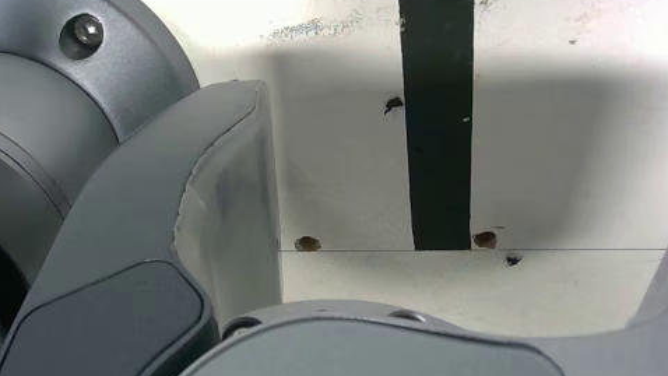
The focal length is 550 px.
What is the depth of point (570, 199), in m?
0.180
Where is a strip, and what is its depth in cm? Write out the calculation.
Pixel: (432, 25)
Edge pixels: (400, 25), (473, 25)
Size in the image = 473 - 400 = 73 px
Physical size ≈ 2.0 cm
Depth = focal length × physical size / size in the image = 550 × 2.0 / 73 = 15.1 cm
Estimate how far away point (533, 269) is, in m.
0.201
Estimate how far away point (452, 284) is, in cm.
21.3
